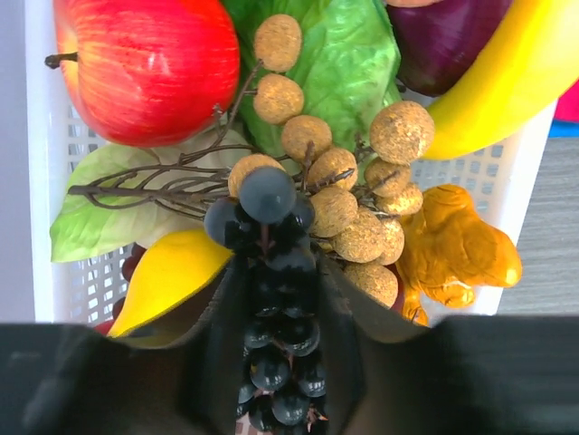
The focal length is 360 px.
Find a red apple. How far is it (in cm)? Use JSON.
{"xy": [147, 65], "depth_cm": 13.3}
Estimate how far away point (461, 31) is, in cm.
16.9
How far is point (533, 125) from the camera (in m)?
0.174
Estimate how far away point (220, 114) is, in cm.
16.3
